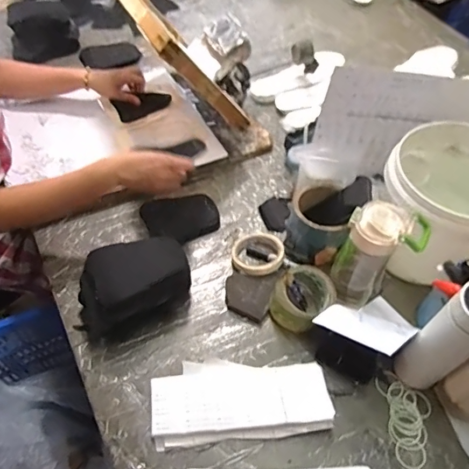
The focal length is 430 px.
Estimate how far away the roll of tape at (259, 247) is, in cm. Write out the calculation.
Edges: (231, 254), (284, 254)
True size ≈ 9.8 cm
Apparent size = 284 - 231 = 53 px
Distance = focal length × true size / apparent size = 430 × 9.8 / 53 = 79.5 cm
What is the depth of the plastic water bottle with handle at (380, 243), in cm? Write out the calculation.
Edges: (397, 205), (356, 308)
True size ≈ 16.9 cm
Apparent size = √((397 - 356)² + (308 - 205)²) = 111 px
Distance = focal length × true size / apparent size = 430 × 16.9 / 111 = 65.5 cm
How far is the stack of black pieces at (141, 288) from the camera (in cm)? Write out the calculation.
Edges: (79, 302), (184, 251)
True size ≈ 19.3 cm
Apparent size = √((184 - 79)² + (302 - 251)²) = 117 px
Distance = focal length × true size / apparent size = 430 × 19.3 / 117 = 70.9 cm
